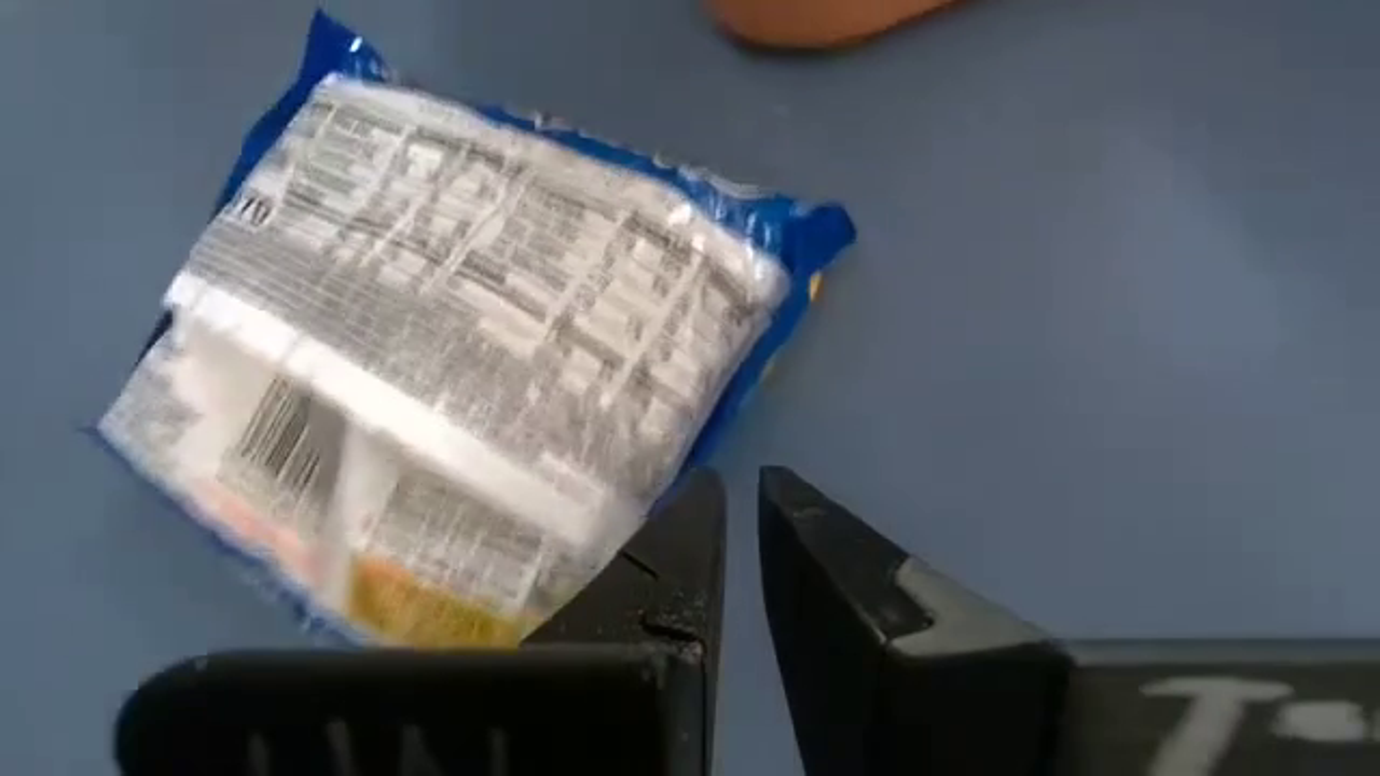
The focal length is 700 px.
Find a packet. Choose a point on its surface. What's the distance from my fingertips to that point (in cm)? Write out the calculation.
Where the fingertips would meet: pixel (753, 504), depth ≈ 10.9 cm
Packet: pixel (486, 302), depth ≈ 11.7 cm
Ahead = object depth - fingertip depth = 11.7 - 10.9 = 0.8 cm
Right of the fingertips ≈ -4.4 cm
Down from the fingertips ≈ -3.2 cm
Distance = sqrt(ahead^2 + right^2 + down^2) = sqrt(0.8^2 + (-4.4)^2 + (-3.2)^2) = 5.5 cm
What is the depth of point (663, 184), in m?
0.12
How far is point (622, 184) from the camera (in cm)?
12.0
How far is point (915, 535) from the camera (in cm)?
12.4
